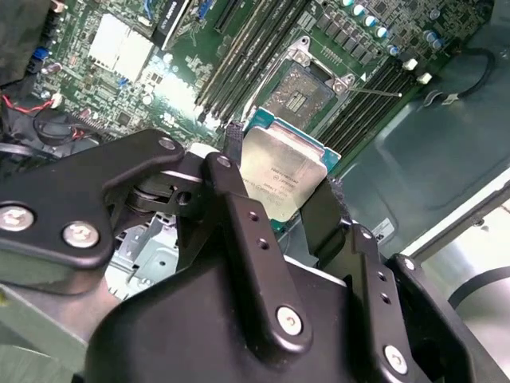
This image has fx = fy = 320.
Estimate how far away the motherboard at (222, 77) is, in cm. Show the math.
Physical size ≈ 36.5 cm
Edges: (37, 77), (433, 77)
Apparent size = 433 - 37 = 396 px
Distance = focal length × physical size / apparent size = 320 × 36.5 / 396 = 29.5 cm
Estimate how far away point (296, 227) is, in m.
0.379
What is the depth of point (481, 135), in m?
0.220
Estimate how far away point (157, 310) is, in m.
0.058
